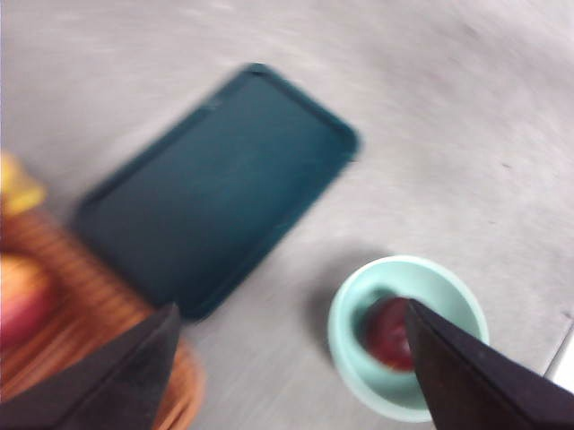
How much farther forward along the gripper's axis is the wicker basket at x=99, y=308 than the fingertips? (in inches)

6.2 inches

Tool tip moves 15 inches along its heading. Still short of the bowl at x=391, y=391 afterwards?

nope

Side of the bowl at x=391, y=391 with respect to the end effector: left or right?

right

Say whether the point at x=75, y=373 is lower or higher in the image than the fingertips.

lower

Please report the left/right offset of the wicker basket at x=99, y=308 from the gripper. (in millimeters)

left 147 millimeters

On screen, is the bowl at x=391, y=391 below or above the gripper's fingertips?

below

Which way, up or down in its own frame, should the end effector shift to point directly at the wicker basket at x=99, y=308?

down

